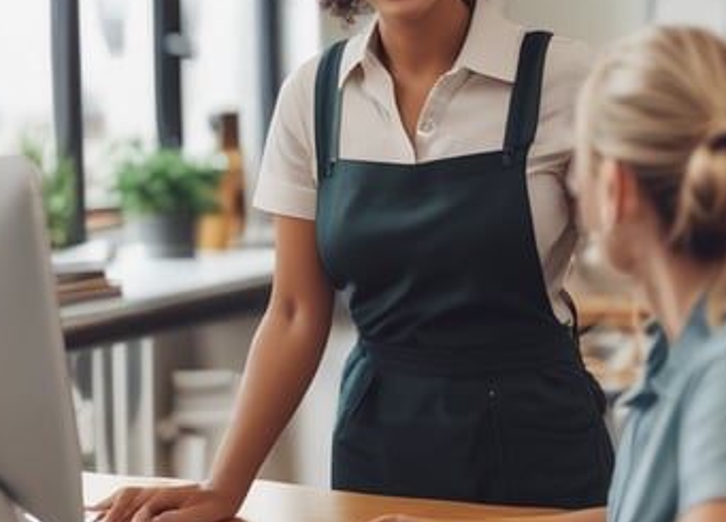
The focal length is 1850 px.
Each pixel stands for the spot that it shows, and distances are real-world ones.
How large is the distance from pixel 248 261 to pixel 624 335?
1.35m

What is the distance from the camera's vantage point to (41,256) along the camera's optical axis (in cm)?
171

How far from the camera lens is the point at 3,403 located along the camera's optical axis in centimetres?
179

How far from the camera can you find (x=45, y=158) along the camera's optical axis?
13.9 ft

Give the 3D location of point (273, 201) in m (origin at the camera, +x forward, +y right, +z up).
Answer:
(2.41, -0.12, 0.08)

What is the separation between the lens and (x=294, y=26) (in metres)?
5.15

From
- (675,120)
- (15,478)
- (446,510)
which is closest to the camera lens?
(675,120)

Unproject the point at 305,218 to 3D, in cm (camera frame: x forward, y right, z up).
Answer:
(241, -7, 6)

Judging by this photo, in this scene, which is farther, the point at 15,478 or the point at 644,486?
the point at 15,478

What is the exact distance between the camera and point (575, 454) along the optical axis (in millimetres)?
2341

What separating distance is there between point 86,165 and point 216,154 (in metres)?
0.39

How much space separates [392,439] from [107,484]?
365 millimetres

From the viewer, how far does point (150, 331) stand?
3.97 m

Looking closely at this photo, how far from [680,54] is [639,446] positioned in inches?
13.5

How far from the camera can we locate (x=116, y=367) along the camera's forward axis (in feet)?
14.1

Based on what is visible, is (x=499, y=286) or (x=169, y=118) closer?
(x=499, y=286)

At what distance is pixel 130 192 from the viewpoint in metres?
4.56

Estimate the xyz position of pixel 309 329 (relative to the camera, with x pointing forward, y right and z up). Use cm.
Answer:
(234, -7, -9)

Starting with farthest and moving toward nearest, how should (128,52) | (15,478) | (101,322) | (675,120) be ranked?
(128,52) > (101,322) > (15,478) > (675,120)

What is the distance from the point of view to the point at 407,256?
232cm

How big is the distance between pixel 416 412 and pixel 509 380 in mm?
125

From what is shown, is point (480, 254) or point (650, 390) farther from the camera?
point (480, 254)

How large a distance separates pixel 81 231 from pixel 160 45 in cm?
59
